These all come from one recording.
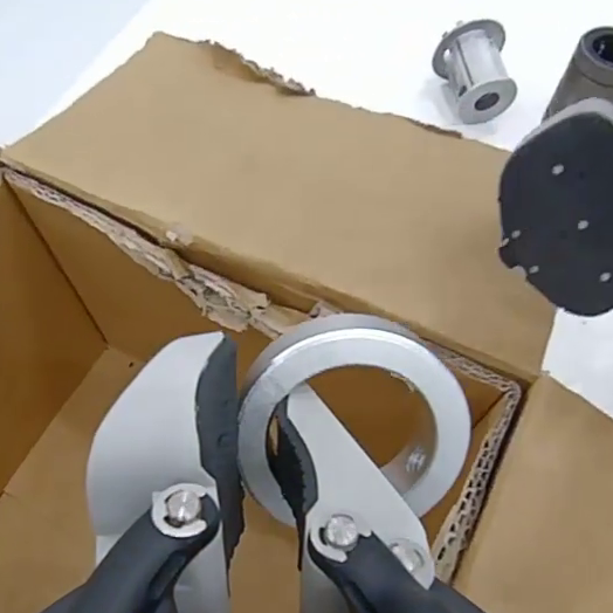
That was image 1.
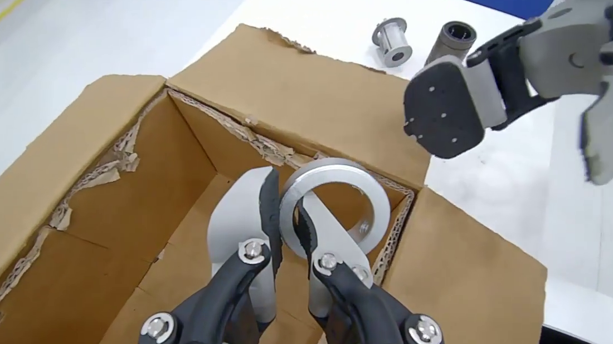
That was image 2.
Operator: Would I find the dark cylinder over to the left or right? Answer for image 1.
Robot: right
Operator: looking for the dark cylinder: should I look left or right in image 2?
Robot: right
